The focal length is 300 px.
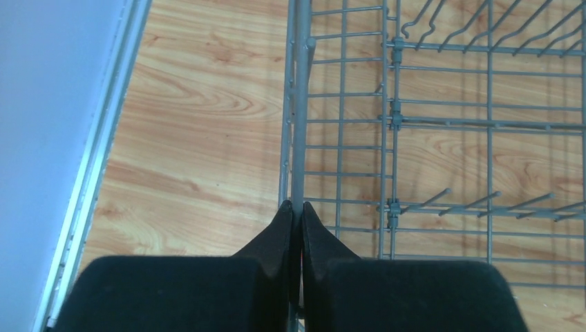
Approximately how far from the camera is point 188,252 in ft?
1.172

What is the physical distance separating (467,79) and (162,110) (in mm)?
386

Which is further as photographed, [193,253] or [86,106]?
[86,106]

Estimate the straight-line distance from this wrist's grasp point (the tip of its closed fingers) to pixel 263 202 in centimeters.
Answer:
21.8

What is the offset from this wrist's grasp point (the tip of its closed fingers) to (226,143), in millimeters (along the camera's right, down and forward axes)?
(-88, -50, 219)

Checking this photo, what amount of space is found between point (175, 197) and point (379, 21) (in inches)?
13.39

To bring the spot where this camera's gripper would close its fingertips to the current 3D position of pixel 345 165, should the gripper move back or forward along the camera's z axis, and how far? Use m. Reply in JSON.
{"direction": "forward", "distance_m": 0.217}

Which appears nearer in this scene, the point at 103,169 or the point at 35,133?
the point at 35,133

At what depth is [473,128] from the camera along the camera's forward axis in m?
0.369

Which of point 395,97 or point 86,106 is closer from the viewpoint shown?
point 395,97

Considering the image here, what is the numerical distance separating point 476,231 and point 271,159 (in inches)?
10.32

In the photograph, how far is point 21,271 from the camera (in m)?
0.353

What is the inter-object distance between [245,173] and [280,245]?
11.11 inches

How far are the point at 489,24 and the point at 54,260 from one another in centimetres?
62.6

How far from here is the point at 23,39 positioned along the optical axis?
0.298m

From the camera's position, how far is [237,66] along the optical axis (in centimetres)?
37.6

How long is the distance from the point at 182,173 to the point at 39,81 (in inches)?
7.00

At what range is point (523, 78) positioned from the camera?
374 mm

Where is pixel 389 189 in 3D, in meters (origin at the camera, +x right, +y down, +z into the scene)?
(0.111, 0.024, 0.364)

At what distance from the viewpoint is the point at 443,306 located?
31mm

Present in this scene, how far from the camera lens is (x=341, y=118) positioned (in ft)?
1.199

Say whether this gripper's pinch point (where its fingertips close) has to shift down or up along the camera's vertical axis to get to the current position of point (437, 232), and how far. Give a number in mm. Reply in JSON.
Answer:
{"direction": "down", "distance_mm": 57}

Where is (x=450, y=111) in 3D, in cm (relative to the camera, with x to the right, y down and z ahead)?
(19.0, -7.2, 37.0)

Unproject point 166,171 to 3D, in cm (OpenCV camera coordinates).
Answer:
(-16.1, 0.3, 36.5)

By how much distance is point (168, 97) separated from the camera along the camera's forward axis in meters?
0.373
